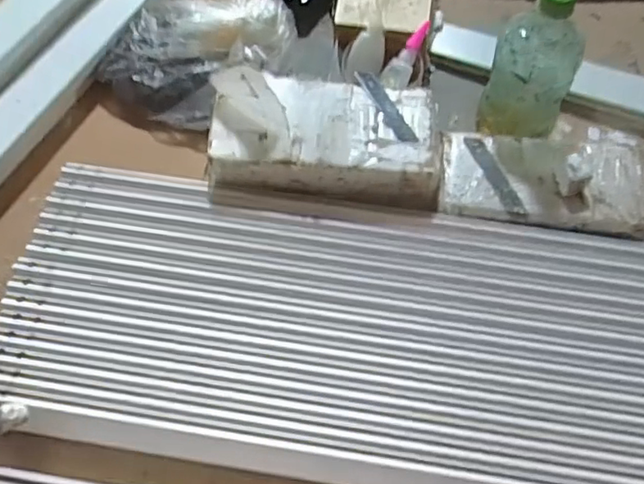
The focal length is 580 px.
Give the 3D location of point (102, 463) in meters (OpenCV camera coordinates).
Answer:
(-0.195, 0.196, 0.517)

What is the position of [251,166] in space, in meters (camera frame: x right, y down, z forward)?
(-0.068, -0.073, 0.563)

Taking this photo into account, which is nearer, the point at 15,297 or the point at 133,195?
the point at 15,297

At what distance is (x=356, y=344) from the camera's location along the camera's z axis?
0.57 metres

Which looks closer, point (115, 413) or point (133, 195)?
point (115, 413)

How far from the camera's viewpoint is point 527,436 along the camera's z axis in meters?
0.54

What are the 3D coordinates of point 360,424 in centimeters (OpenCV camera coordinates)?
(3.6, 17.0, 54.4)

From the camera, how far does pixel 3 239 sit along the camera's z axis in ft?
2.04

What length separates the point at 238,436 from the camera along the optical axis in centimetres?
54.1

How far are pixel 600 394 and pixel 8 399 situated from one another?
0.52m

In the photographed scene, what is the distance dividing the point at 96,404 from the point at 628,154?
1.873 ft

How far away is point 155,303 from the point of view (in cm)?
56.3

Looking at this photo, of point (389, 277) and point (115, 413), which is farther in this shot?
point (389, 277)

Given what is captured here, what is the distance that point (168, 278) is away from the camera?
570mm

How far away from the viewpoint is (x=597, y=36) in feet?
2.50

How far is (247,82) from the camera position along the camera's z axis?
0.55m

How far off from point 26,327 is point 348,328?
0.976 ft

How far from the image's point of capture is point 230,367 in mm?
564

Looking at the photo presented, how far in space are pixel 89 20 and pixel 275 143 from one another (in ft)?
1.02

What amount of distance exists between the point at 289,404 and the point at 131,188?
271mm

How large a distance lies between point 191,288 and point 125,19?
1.156 ft
